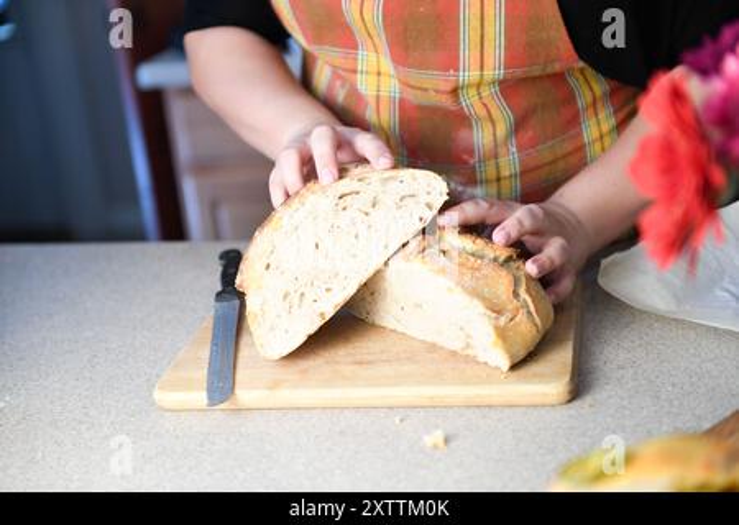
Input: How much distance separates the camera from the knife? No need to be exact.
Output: 1.5 m or so.
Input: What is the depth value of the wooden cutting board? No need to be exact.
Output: Depth: 1.4 m.
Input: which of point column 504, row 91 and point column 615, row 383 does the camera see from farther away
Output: Point column 504, row 91 is the farther one.
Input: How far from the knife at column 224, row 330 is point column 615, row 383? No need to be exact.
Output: Just about 0.4 m.
